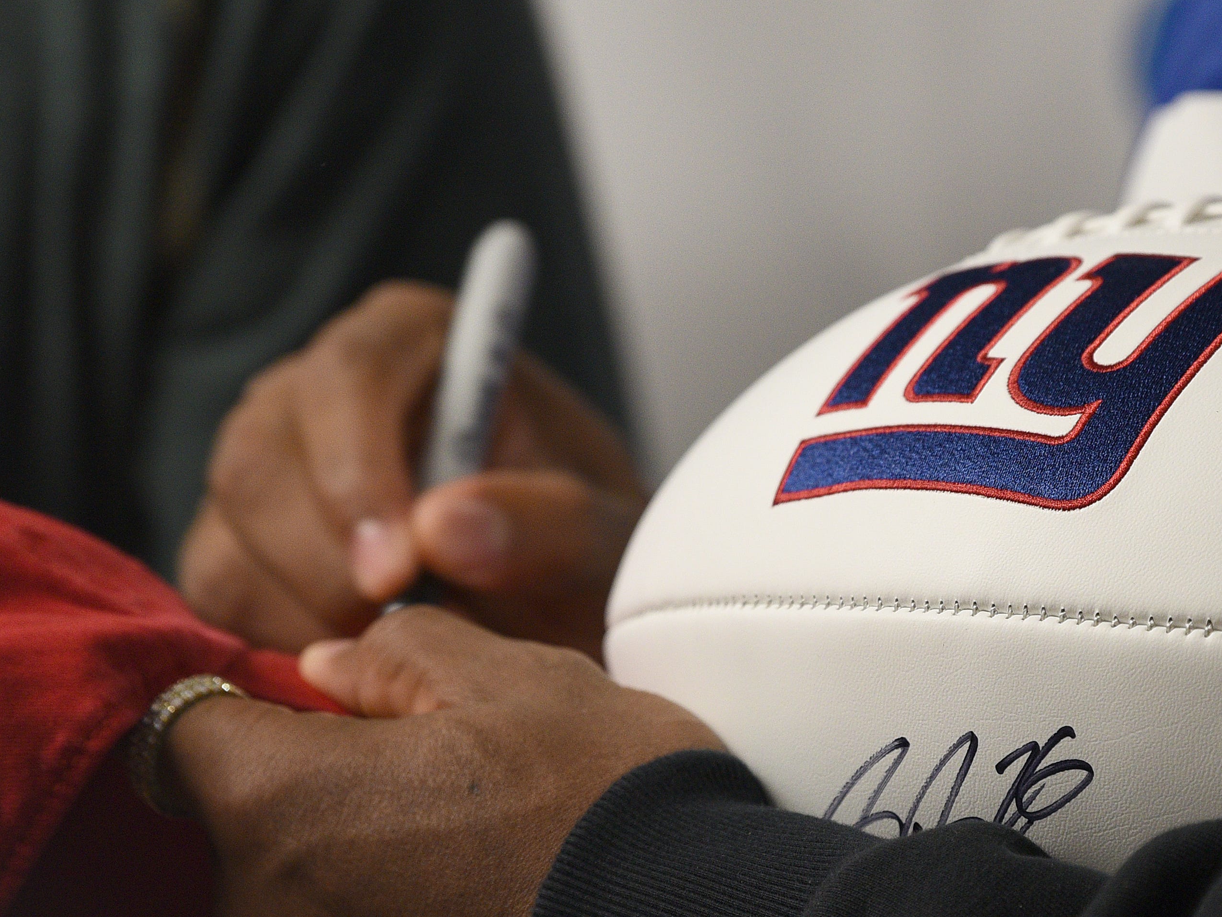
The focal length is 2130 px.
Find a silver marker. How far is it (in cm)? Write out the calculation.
Location: (476, 366)
Endpoints: (412, 602), (512, 222)
Size in pixels = sqrt((512 - 412)**2 + (602 - 222)**2) = 393 px
Physical size ~ 9.9 cm
Distance from the camera = focal length * physical size / size in pixels = 2130 * 9.9 / 393 = 53.7 cm
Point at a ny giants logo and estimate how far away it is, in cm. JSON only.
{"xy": [1030, 381], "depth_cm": 36.4}
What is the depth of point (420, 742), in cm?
38.2
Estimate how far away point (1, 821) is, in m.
0.373
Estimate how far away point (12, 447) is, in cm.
74.0
